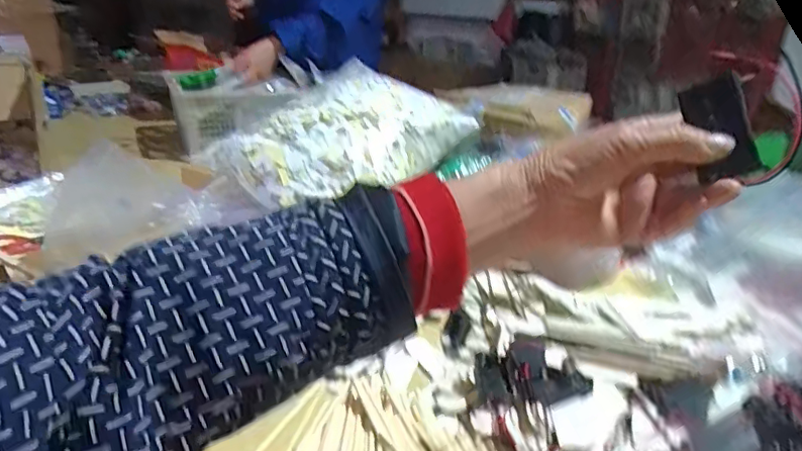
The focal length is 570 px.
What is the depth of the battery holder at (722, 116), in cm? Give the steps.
Endpoints: (706, 81), (731, 178)
True size ≈ 5.8 cm
Apparent size = √((731 - 706)² + (178 - 81)²) = 100 px
Distance from the camera = focal length · true size / apparent size = 570 · 5.8 / 100 = 33.1 cm
